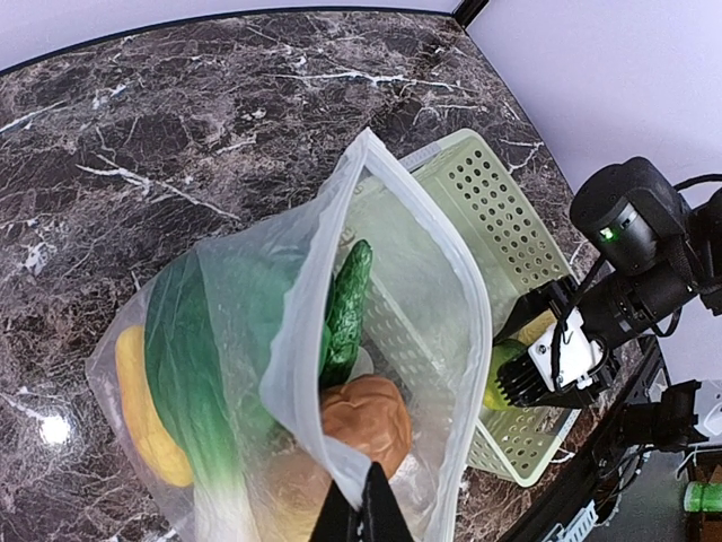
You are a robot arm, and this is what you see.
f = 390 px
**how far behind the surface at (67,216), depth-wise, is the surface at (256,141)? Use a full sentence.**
The additional distance from the camera to the surface at (256,141), beyond the surface at (67,216), is 9.2 cm.

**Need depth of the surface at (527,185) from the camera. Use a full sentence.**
From the viewpoint of this photo, the surface at (527,185) is 51.4 cm away.

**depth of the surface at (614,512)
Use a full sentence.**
The image puts the surface at (614,512) at a depth of 40.5 cm.

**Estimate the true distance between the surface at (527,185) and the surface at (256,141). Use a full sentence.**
The distance separating the surface at (527,185) and the surface at (256,141) is roughly 38.0 cm.

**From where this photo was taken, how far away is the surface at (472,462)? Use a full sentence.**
The image puts the surface at (472,462) at a depth of 33.0 cm.

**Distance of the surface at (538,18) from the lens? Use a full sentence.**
The camera is separated from the surface at (538,18) by 53.5 cm.

